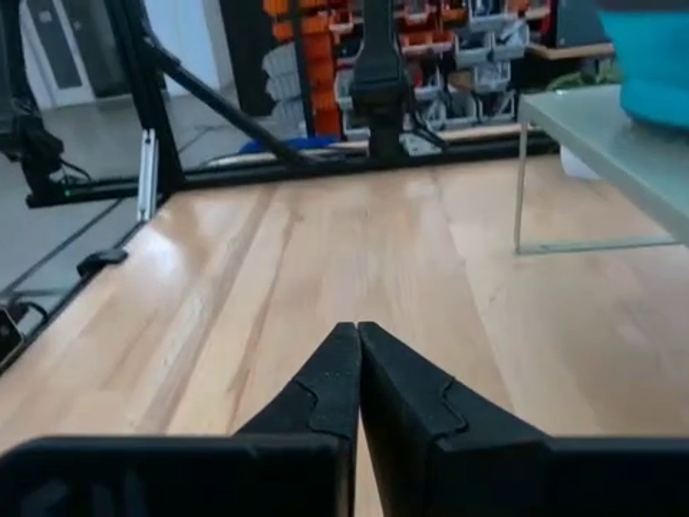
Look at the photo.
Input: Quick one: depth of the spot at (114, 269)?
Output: 54.5cm.
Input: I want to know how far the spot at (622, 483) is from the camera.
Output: 3.7cm.
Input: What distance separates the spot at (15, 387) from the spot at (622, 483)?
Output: 46.1cm.
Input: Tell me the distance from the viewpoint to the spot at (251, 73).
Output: 408.3cm.
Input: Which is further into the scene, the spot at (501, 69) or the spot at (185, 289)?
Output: The spot at (501, 69).
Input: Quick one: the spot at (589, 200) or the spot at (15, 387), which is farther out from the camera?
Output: The spot at (589, 200).
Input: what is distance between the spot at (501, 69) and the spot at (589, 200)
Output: 187.0cm.
